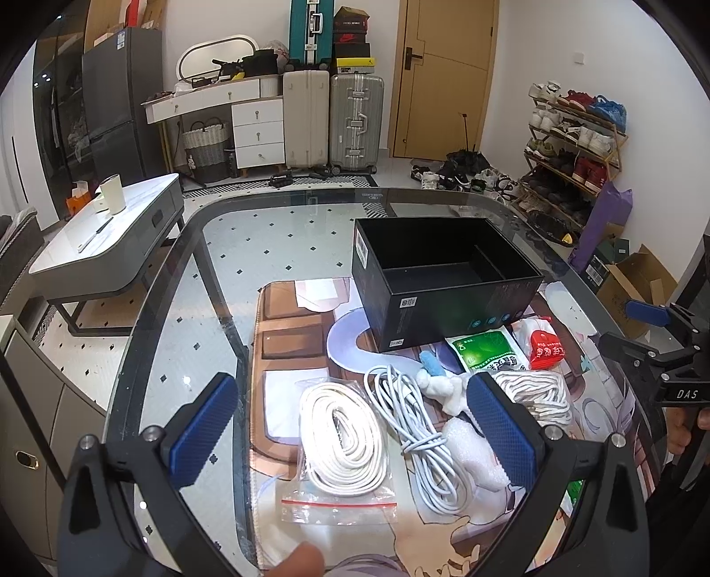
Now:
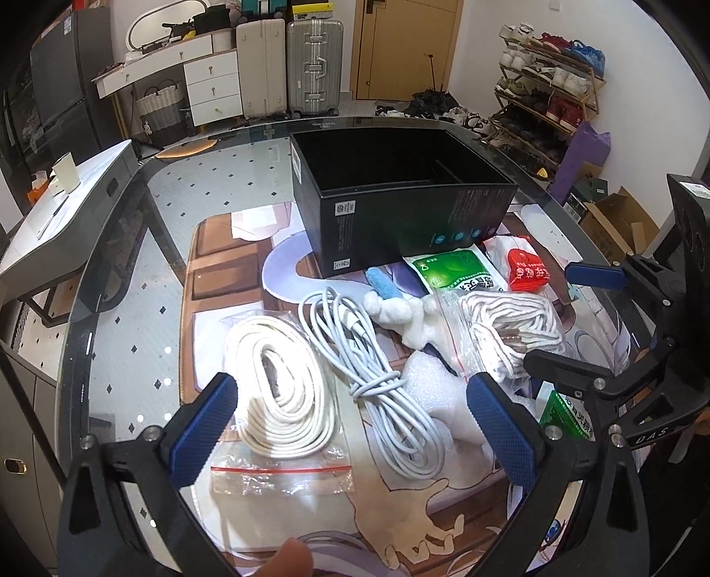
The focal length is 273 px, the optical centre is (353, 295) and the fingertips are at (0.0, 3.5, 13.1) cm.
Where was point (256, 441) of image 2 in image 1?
[323, 481]
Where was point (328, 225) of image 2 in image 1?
[393, 314]
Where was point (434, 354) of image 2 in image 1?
[467, 420]
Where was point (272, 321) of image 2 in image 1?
[341, 388]
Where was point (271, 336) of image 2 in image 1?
[340, 400]
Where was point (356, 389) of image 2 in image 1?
[408, 445]
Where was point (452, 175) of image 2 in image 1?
[489, 262]
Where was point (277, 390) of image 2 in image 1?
[344, 443]
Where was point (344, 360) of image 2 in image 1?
[401, 423]
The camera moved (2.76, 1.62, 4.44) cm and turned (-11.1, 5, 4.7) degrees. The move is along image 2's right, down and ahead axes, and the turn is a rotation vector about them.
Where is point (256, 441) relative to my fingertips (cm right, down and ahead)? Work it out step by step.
In image 1: (323, 481)
Lens distortion: too large to triangulate
Depth: about 12.5 cm
Right of the camera: about -5.3 cm
Down from the camera: about 7.9 cm
Offset = (right, down, depth) - fingertips = (-5.3, 7.9, 12.5) - (0.0, 3.5, 13.1) = (-5.3, 4.4, -0.6) cm
Would closing now pinch that exact spot? no
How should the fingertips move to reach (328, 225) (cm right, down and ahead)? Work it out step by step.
In image 1: (393, 314)
Lens distortion: small
With the camera's turn undone = (393, 314) rotated by (11.1, -5, -4.7) degrees = (368, 259)
Parallax in x = 368 - 328 = 40 px
Pixels from centre = 368 - 353 = 15 px
Depth = (focal length * move right - pixels from centre * move ahead) / parallax = (273 * 2.76 - 15 * 4.44) / 40 = (753.48 - 66.6) / 40 = 686.88 / 40 = 17.2 cm
Right of the camera = (x - centre x) * depth / focal length = (328 - 353) * 17.2 / 273 = -1.6 cm
Down from the camera = (y - centre y) * depth / focal length = (225 - 295) * 17.2 / 273 = -4.4 cm
Offset = (right, down, depth) - fingertips = (-1.6, -4.4, 17.2) - (0.0, 3.5, 13.1) = (-1.6, -7.9, 4.1) cm
Would closing now pinch that exact spot? no
